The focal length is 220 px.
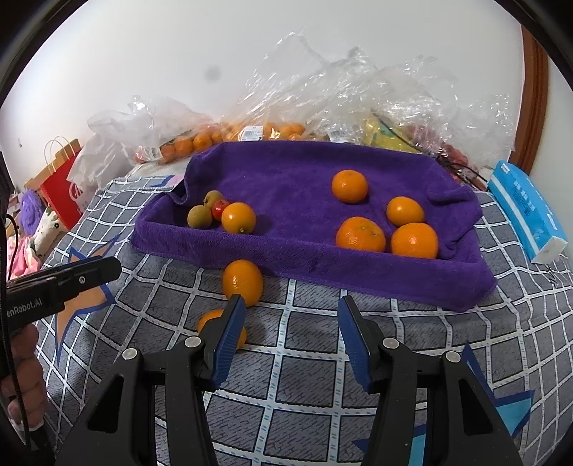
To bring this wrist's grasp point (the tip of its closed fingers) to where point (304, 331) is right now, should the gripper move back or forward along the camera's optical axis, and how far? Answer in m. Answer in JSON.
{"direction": "forward", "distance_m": 0.020}

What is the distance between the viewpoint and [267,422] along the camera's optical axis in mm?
103

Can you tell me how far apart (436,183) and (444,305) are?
0.512 ft

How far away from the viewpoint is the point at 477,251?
0.143m

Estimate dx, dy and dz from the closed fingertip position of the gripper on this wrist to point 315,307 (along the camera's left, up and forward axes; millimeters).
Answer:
(-18, -13, 38)

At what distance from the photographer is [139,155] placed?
372mm

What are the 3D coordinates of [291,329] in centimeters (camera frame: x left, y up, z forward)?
(-0.1, -6.1, 15.1)

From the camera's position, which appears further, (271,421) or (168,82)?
(168,82)

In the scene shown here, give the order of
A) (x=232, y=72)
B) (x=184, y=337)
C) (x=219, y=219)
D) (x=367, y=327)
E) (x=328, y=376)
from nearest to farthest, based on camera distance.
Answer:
1. (x=367, y=327)
2. (x=328, y=376)
3. (x=184, y=337)
4. (x=219, y=219)
5. (x=232, y=72)

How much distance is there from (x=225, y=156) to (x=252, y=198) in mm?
114

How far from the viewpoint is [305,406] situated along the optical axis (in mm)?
112

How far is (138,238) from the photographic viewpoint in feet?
0.679

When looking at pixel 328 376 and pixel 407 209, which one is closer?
pixel 328 376

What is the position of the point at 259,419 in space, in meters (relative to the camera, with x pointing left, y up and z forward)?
(0.019, -0.109, 0.105)

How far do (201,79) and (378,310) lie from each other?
55.2cm

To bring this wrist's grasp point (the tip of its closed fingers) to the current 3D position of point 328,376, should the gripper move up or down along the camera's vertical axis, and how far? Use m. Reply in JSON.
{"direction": "down", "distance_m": 0.051}

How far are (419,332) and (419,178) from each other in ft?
0.715

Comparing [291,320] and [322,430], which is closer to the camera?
[322,430]

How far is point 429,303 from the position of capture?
0.151 meters

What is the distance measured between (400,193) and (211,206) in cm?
23.0

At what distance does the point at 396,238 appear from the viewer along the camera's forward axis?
6.51 inches

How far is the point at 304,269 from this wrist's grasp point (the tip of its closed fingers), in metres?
0.044

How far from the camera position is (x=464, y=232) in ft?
0.524

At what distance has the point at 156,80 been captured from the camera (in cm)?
36.7

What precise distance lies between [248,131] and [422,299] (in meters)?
0.385

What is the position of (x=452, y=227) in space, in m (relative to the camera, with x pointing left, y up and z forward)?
(-0.160, 0.016, 0.175)

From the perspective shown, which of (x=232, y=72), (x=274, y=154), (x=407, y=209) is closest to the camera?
(x=407, y=209)
